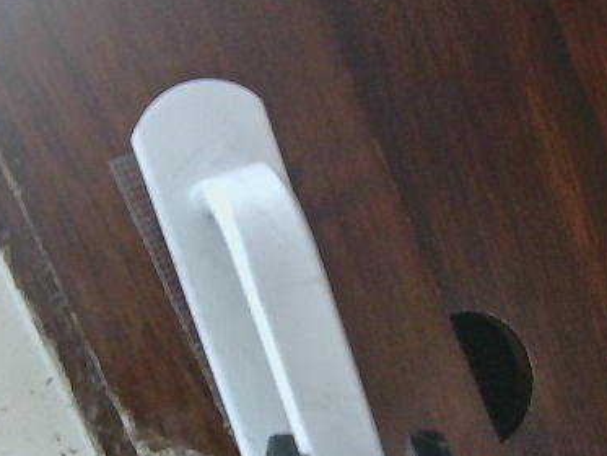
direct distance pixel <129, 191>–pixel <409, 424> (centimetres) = 9
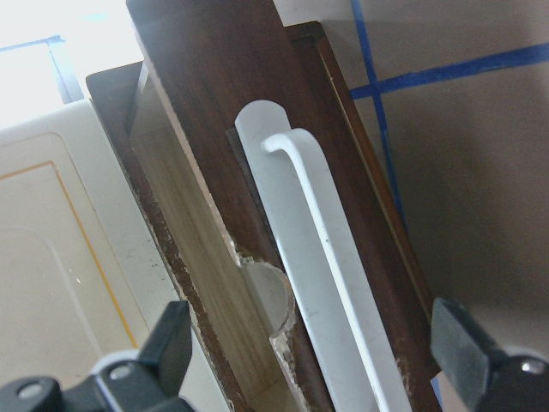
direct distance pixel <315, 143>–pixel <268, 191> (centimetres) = 3
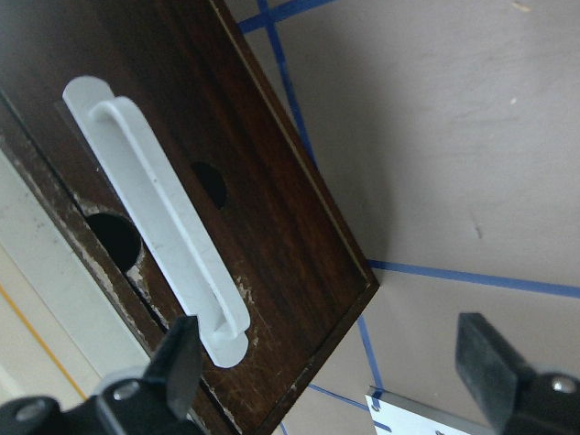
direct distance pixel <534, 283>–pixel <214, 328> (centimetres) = 24
